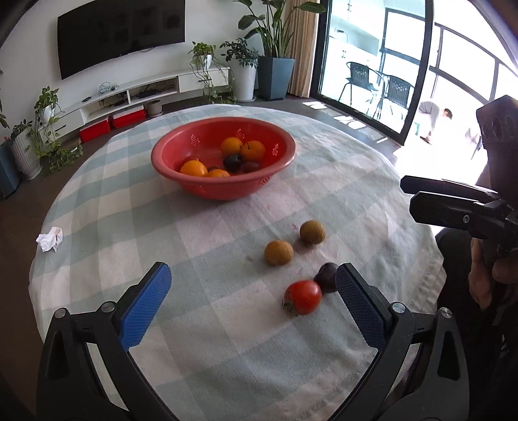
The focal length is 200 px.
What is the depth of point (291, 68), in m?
1.932
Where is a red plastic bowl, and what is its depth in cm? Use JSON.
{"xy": [200, 139], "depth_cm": 32.9}
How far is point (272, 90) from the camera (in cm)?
206.8
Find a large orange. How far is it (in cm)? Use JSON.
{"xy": [195, 168], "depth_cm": 25.2}
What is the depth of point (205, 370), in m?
0.123
